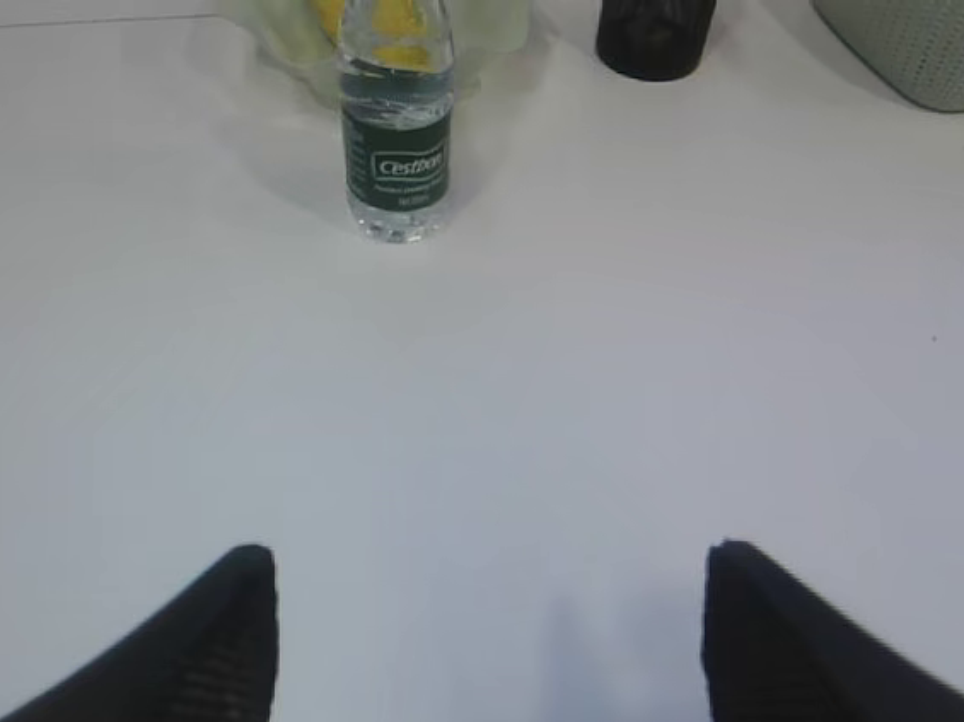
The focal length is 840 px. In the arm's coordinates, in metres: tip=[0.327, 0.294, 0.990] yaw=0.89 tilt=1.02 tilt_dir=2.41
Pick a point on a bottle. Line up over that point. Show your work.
Bottle: at (396, 52)
Spot straight below the gripper: below the picture
Error right in the picture: about -0.034 m
Error up in the picture: about 0.320 m
Picture right, in the arm's axes = (cos(yaw), sin(yaw)) = (cos(0.89), sin(0.89)) = (0.629, 0.777)
Picture up, in the arm's axes = (-sin(yaw), cos(yaw)) = (-0.777, 0.629)
Move = error right * picture right + error up * picture up = -0.034 * (0.629, 0.777) + 0.320 * (-0.777, 0.629) = (-0.270, 0.175) m
New position = tip + move = (0.327, 0.294) + (-0.270, 0.175) = (0.057, 0.469) m
Length of the move = sqrt((-0.270)^2 + 0.175^2) = 0.322 m
Lined up before moving (within 0.02 m)? 0.322 >= 0.02, so no
